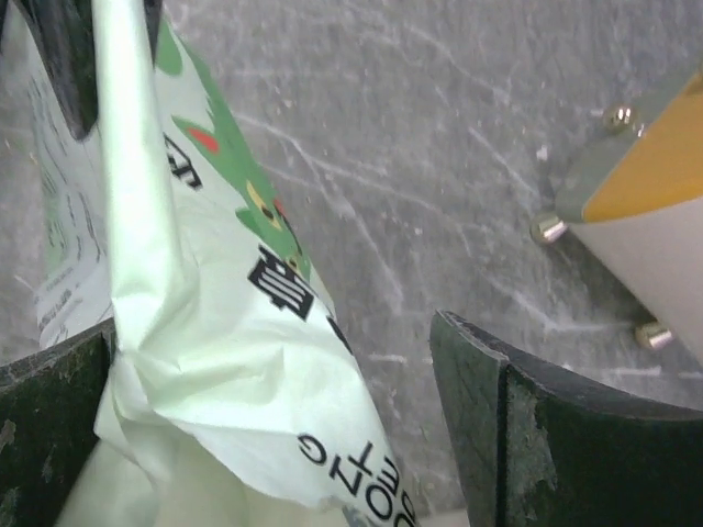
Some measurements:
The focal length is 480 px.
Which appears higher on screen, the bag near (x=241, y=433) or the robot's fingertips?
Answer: The robot's fingertips.
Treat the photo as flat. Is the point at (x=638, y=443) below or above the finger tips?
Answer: Below.
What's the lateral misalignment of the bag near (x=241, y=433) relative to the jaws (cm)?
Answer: Left 0.6 cm.
